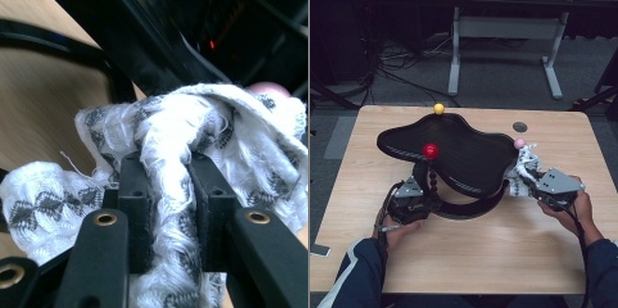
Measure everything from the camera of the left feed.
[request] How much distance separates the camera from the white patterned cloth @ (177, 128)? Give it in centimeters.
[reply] Roughly 9.6cm from the viewpoint.
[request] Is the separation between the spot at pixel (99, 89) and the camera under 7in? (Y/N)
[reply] N
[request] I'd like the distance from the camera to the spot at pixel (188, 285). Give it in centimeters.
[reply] Close to 7.3cm.
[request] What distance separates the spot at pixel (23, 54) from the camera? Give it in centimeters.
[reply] The spot at pixel (23, 54) sits about 30.3cm away.
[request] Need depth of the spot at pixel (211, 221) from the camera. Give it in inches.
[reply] It's about 3.0in away.
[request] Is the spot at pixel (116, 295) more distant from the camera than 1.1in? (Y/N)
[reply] Y
